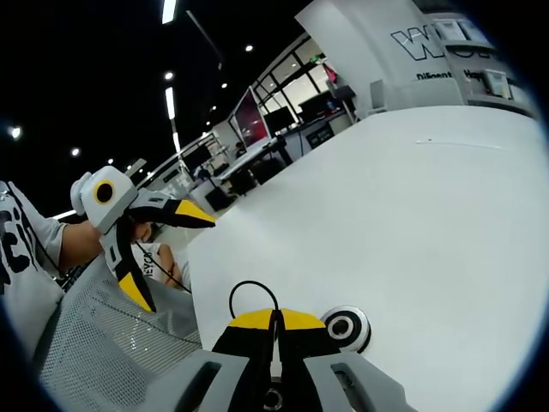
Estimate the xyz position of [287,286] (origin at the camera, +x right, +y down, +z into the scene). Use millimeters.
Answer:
(13, 79, 201)

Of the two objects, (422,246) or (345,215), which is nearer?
(422,246)

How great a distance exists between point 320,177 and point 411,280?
33.9 cm

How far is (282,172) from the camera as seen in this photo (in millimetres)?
633

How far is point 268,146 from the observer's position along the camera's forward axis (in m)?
0.613

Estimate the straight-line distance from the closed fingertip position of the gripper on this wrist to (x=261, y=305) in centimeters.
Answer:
8.3

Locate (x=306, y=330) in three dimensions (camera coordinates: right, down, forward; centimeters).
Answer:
(1.5, 5.5, 7.6)

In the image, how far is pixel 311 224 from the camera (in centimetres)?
28.0

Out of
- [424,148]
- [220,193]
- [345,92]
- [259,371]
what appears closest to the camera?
[259,371]

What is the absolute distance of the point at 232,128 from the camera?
427.6 cm

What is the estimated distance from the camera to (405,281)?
12.6cm

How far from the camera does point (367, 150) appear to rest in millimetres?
417

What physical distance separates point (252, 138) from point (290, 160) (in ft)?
0.667

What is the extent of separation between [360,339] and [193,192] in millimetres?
3744

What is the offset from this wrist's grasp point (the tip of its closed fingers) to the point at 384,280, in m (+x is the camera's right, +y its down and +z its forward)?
(0.097, -0.004, 0.015)

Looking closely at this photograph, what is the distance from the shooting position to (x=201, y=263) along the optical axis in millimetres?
371

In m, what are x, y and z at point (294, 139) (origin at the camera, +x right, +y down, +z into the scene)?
(0.202, -0.873, 1.873)

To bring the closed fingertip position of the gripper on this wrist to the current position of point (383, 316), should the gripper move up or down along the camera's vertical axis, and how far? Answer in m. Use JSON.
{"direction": "down", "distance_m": 0.019}

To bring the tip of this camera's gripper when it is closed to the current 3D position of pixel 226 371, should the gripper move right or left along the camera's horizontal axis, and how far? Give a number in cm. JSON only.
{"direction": "left", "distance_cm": 2.1}

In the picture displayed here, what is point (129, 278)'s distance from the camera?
0.125m

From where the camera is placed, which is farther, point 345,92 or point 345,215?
point 345,92

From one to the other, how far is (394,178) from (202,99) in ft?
13.431

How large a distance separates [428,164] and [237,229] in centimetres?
43.1

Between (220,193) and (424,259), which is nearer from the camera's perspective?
(424,259)

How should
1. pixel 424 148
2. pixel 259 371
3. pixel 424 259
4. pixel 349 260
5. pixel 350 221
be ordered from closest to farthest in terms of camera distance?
1. pixel 259 371
2. pixel 424 259
3. pixel 349 260
4. pixel 350 221
5. pixel 424 148

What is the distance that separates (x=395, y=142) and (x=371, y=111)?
72.86 inches

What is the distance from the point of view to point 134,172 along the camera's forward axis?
10.695 ft
